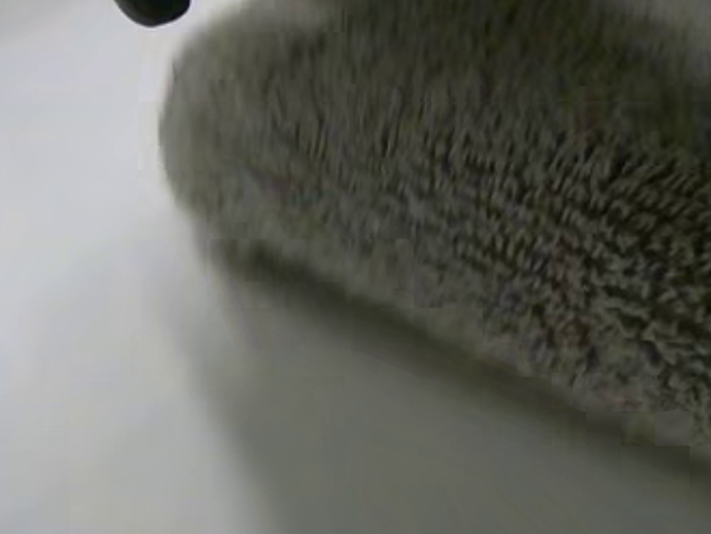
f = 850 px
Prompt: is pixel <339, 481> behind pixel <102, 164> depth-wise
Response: No

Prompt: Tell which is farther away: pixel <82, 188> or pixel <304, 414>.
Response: pixel <82, 188>

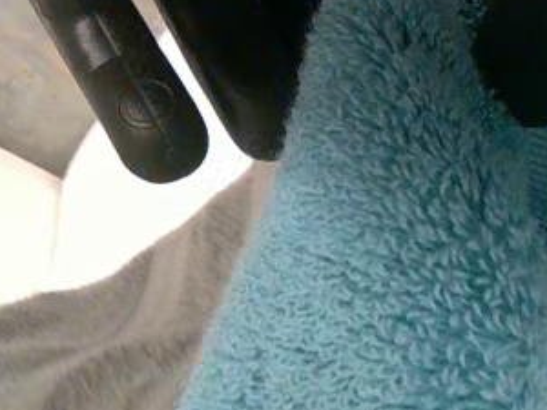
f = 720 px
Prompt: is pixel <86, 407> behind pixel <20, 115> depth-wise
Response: No

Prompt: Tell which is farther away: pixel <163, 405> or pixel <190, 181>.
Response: pixel <190, 181>

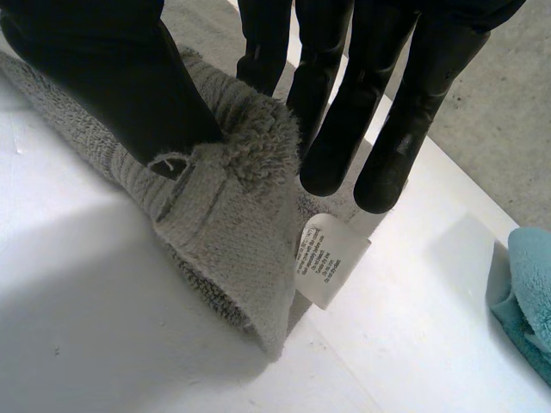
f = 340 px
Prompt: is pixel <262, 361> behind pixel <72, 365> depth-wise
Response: Yes

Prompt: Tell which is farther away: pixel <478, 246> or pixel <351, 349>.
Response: pixel <478, 246>

